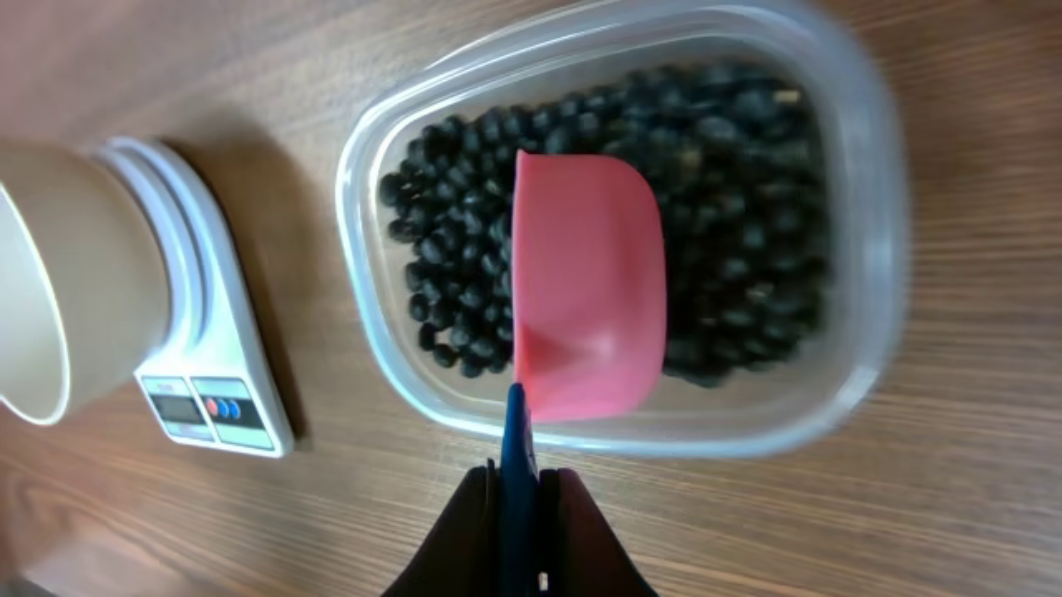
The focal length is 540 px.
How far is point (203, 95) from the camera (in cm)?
32.1
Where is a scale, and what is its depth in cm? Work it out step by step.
Location: (204, 378)
Edges: (130, 138), (228, 450)
Apparent span = √((228 - 130)² + (450 - 138)²) = 327 px
Physical span ≈ 21.8 cm
Depth = focal length × physical span / apparent span = 540 × 21.8 / 327 = 36.0 cm
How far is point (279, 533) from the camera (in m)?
0.418
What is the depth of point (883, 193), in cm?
11.3
